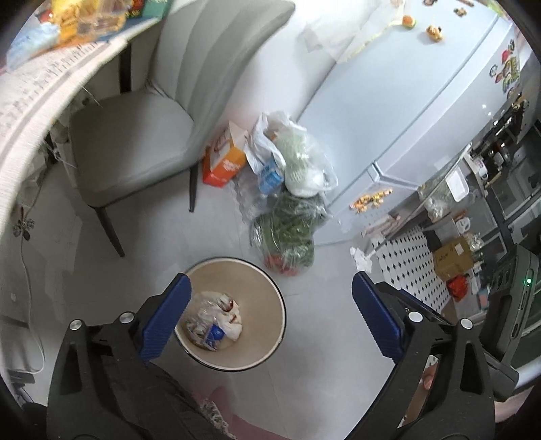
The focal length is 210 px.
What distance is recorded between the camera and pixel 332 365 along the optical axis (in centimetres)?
82.3

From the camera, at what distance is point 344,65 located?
2.157 feet

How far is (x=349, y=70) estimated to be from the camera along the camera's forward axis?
0.647 meters

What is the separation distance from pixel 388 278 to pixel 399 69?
4.275 feet

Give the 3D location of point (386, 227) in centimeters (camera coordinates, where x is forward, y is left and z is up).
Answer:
(128.6, -81.7, -7.1)

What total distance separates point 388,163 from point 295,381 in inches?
38.19

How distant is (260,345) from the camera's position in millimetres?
417

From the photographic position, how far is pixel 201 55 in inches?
20.07

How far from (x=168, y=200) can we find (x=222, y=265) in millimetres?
663

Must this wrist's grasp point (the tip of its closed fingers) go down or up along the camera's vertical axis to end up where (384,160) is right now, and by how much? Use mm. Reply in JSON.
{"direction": "up", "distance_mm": 228}

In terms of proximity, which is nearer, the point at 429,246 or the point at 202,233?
the point at 202,233

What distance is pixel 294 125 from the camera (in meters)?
0.801

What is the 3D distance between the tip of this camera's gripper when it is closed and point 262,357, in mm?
338

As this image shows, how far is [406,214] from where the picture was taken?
3.851 feet

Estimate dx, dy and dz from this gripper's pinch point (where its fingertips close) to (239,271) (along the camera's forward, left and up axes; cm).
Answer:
(32.8, 6.8, -8.6)

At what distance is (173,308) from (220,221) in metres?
0.953

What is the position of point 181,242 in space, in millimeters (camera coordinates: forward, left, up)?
(872, 396, -109)

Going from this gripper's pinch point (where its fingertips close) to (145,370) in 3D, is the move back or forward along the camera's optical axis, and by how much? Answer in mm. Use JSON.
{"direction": "back", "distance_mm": 88}

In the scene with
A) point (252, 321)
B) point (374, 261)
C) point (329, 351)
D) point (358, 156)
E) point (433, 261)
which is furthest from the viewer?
point (433, 261)

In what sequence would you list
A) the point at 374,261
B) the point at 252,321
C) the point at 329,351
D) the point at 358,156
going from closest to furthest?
the point at 252,321
the point at 358,156
the point at 329,351
the point at 374,261

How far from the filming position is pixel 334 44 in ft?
1.934

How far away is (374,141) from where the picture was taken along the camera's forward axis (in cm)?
62.5

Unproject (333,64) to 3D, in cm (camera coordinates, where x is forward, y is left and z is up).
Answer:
(68.7, -27.7, 66.2)

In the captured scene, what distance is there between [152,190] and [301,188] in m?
0.725

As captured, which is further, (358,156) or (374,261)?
(374,261)

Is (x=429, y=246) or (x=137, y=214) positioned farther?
(x=429, y=246)

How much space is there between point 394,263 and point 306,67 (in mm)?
1455
